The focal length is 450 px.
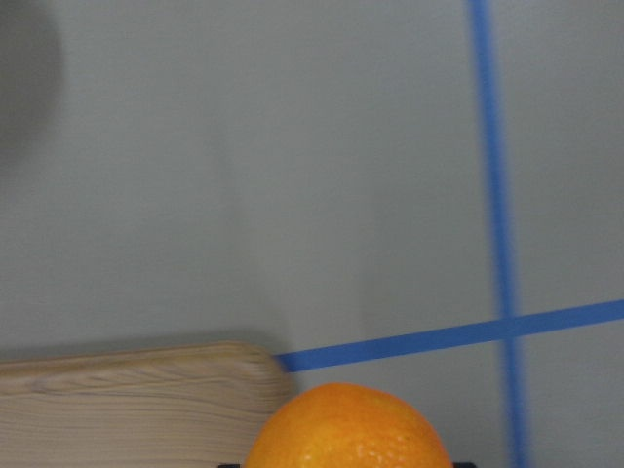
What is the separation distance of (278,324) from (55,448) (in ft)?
0.371

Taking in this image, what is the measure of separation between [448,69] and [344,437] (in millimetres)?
177

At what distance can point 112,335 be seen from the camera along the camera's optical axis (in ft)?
0.712

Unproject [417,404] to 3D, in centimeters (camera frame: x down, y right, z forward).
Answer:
(8.3, 5.2, 22.3)

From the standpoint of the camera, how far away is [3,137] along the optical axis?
21.6 centimetres

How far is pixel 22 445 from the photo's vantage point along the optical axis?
201 millimetres

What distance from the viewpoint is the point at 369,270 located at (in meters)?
0.223

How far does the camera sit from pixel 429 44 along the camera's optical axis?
22.4 centimetres

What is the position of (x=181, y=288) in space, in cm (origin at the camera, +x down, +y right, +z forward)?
(2.5, -6.3, 21.9)

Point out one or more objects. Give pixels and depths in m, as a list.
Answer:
- orange (346, 429): 0.141 m

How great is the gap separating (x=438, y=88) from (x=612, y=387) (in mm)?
174

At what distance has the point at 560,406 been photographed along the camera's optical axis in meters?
0.226

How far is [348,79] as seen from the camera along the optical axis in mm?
222

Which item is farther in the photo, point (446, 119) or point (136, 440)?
point (446, 119)

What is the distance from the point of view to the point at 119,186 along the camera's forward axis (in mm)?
218

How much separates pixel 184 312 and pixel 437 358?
4.94 inches
